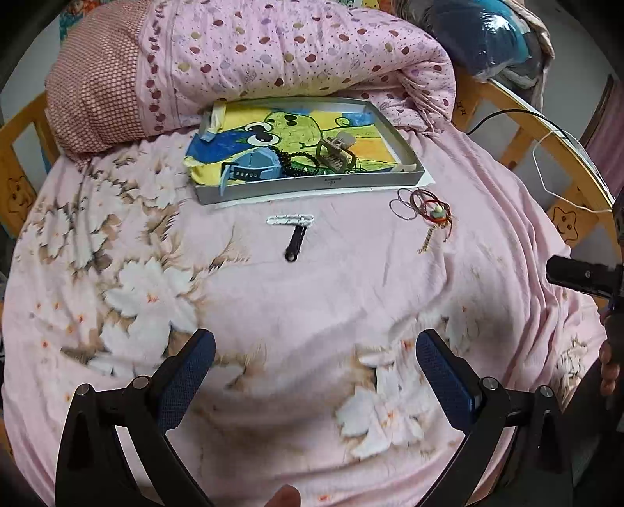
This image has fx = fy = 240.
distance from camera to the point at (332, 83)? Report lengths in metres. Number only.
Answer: 0.357
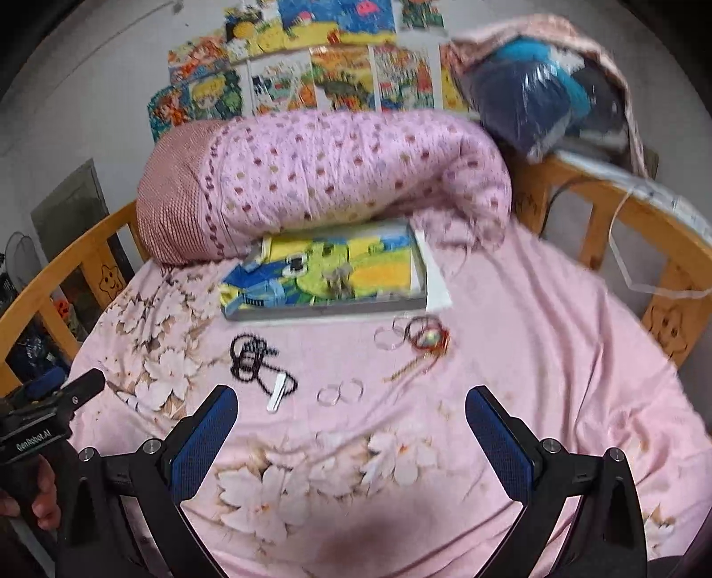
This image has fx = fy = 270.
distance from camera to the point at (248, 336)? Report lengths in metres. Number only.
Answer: 0.411
